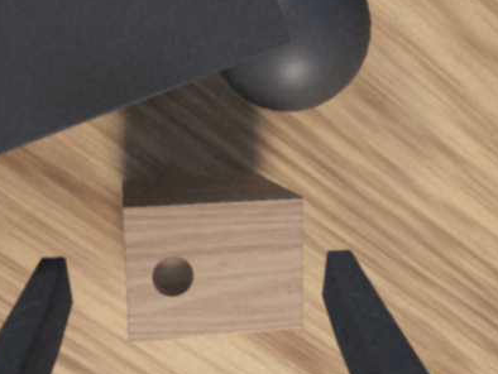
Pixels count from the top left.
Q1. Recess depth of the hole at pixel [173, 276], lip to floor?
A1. 0.3in

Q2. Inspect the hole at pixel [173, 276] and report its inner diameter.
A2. 0.6in

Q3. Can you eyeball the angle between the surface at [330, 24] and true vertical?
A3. 81°

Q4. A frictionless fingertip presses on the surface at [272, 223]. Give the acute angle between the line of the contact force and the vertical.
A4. 0°

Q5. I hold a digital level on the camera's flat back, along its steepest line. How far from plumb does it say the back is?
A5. 74°

